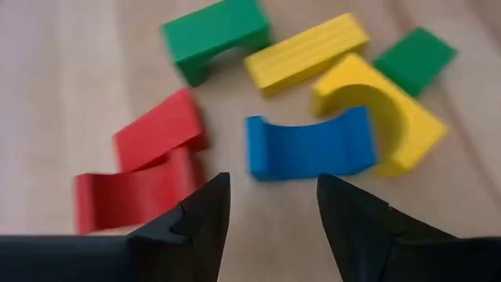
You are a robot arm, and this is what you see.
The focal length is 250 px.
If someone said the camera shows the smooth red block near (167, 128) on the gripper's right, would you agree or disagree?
Disagree.

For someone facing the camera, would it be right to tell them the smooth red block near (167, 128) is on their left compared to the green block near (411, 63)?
No.

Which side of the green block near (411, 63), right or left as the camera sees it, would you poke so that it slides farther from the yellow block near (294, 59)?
Left.

